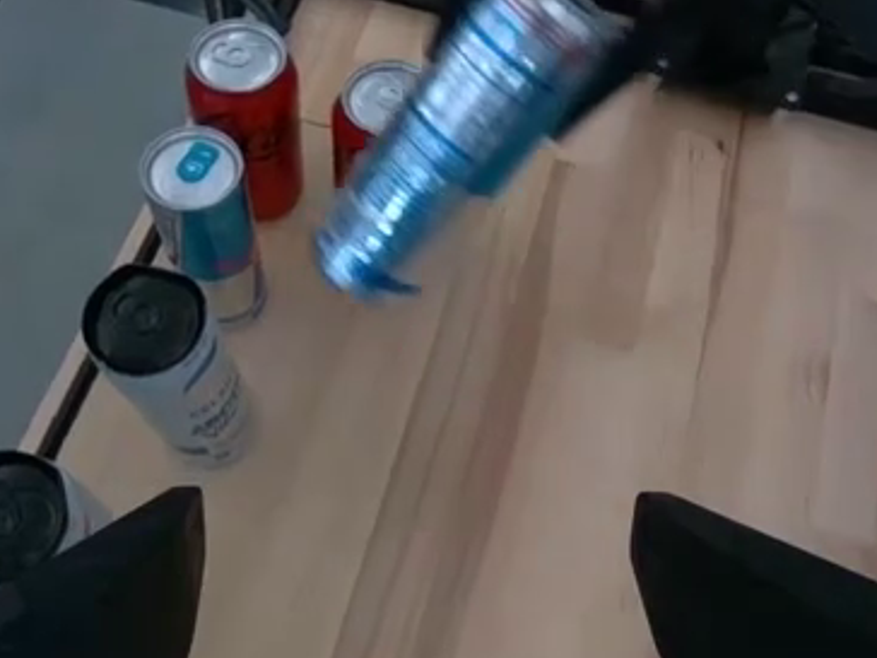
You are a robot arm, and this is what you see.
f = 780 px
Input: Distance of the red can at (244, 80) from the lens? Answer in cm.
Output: Roughly 43.2 cm.
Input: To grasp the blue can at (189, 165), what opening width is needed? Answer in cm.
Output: Roughly 4.9 cm.
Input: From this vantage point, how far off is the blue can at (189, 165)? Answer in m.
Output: Roughly 0.396 m.
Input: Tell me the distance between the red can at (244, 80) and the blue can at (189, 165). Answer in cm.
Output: Roughly 7.1 cm.
